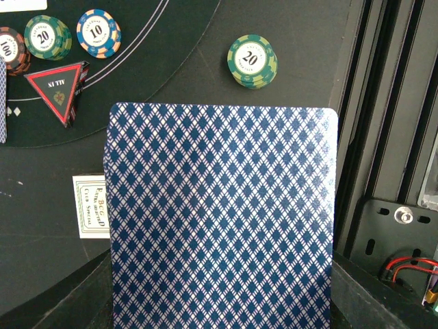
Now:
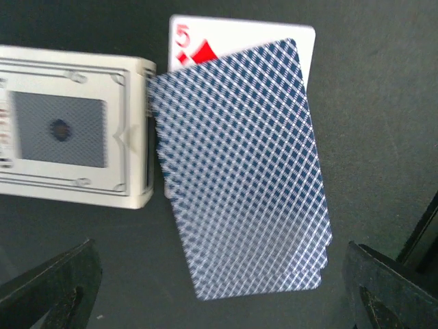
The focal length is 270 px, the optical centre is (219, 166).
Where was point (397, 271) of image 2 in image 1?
on the gripper
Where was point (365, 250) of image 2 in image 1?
on the gripper
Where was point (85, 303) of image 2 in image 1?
on the gripper
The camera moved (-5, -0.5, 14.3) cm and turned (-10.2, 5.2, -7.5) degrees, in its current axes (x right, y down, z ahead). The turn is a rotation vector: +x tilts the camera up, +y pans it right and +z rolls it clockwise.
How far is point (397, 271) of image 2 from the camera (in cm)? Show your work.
In image 1: it moves with the camera, so can't triangulate
Depth ≈ 7.0 cm
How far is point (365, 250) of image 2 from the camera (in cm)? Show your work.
In image 1: it moves with the camera, so can't triangulate
Depth ≈ 8.4 cm
